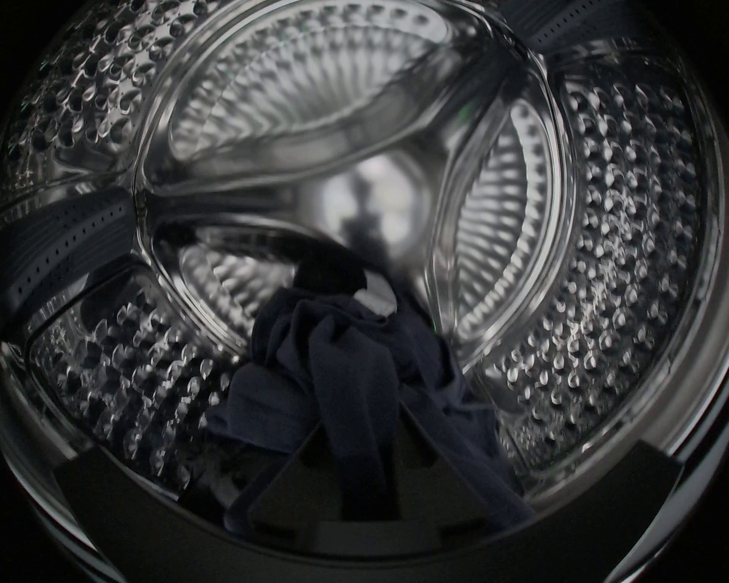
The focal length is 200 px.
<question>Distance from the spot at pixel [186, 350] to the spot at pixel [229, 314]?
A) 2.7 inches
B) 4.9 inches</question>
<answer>A</answer>
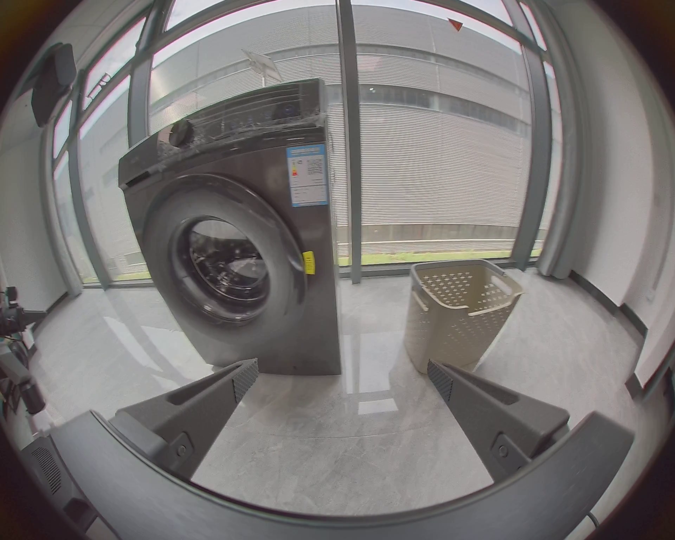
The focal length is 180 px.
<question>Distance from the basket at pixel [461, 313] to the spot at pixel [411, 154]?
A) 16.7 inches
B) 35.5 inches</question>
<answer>B</answer>
